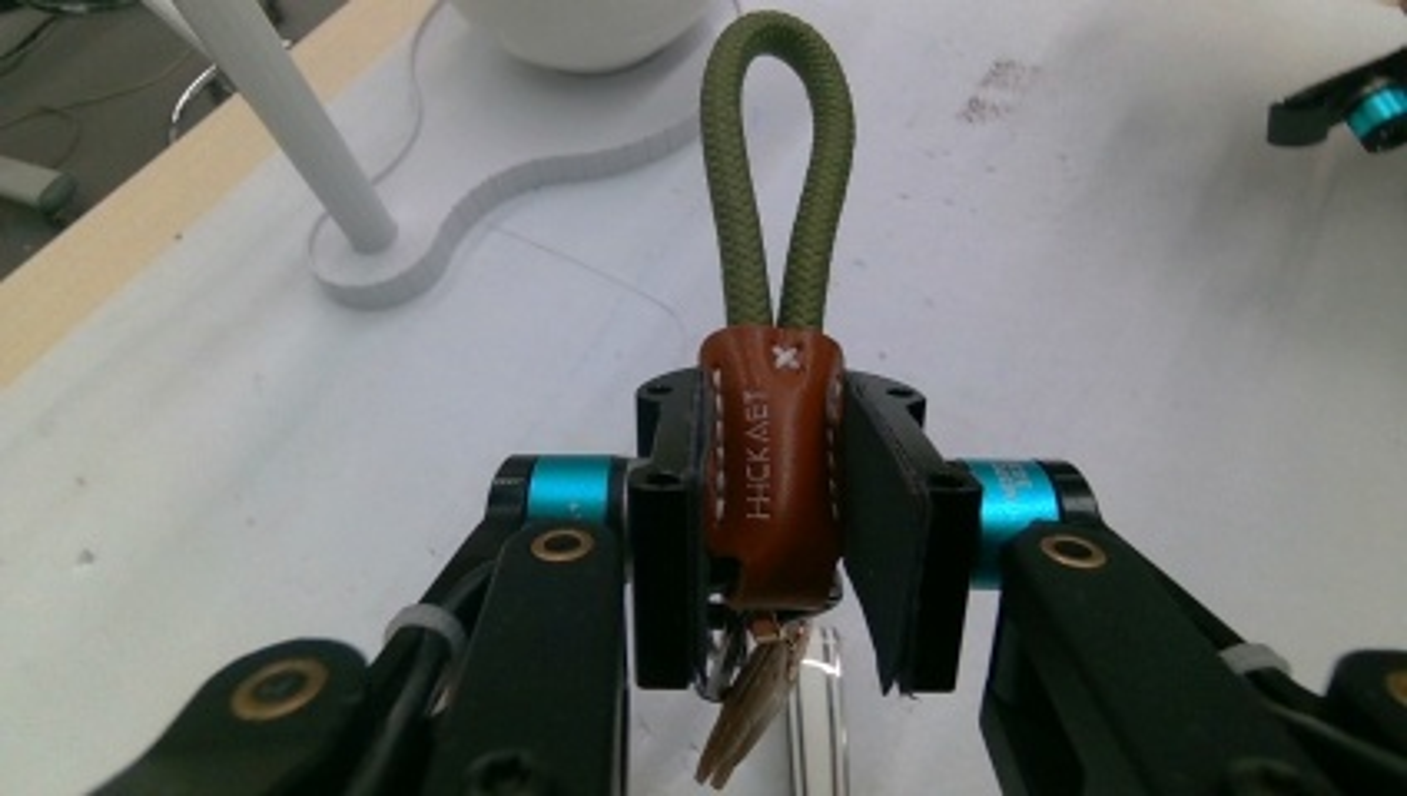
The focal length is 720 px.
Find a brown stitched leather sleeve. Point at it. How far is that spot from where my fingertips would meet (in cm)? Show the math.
Where the fingertips would meet: pixel (765, 445), depth ≈ 11.4 cm
Brown stitched leather sleeve: pixel (774, 369), depth ≈ 9.6 cm
Ahead = object depth - fingertip depth = 9.6 - 11.4 = -1.8 cm
Right of the fingertips ≈ 0.0 cm
Down from the fingertips ≈ -1.1 cm
Straight-line distance = √(ahead² + right² + down²) = √((-1.8)² + 0.0² + (-1.1)²) = 2.1 cm
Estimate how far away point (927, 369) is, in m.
0.271
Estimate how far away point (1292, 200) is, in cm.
29.7
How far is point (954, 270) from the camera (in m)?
0.291
